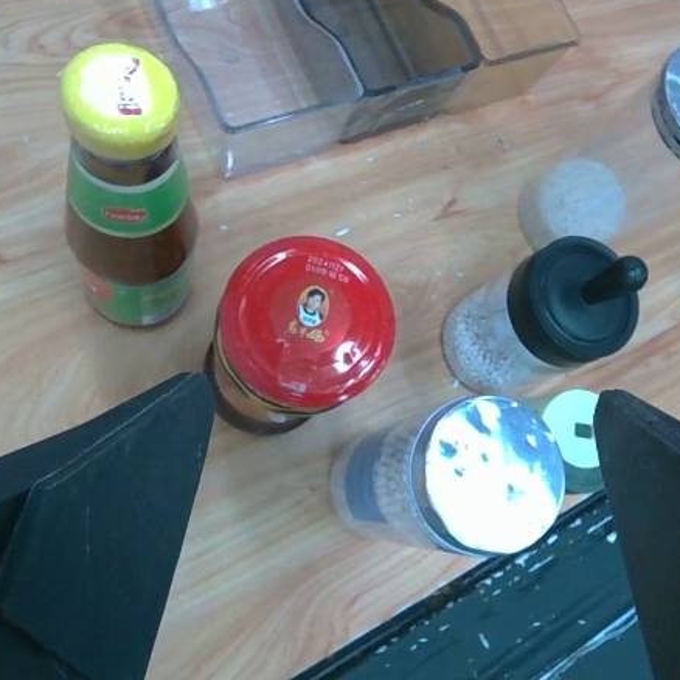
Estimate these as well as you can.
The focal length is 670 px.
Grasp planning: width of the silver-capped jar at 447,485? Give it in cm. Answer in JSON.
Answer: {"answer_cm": 5.0}
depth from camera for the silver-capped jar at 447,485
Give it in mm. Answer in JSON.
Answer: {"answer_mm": 234}
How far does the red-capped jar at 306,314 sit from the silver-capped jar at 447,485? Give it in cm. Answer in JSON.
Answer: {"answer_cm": 7.9}
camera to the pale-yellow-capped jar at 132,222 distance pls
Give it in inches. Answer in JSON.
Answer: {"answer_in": 9.3}
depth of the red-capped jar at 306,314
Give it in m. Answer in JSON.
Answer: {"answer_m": 0.246}
